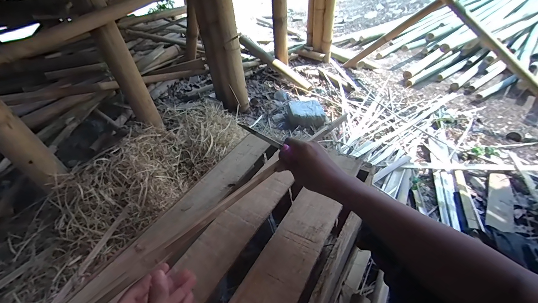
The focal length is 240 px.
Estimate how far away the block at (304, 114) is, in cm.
146.4
